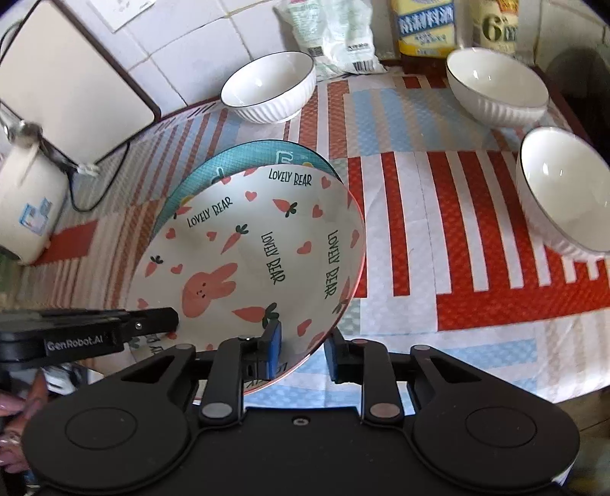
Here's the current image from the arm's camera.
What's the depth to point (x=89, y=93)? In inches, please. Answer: About 12.8 inches from the camera.
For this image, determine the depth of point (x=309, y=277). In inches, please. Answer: Point (x=309, y=277) sits about 6.9 inches away.
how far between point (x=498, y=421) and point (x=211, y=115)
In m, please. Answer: approx 0.459 metres
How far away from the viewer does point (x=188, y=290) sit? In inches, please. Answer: About 8.0 inches from the camera.
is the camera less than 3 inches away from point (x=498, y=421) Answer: Yes.
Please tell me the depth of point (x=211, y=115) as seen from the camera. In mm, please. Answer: About 376 millimetres.
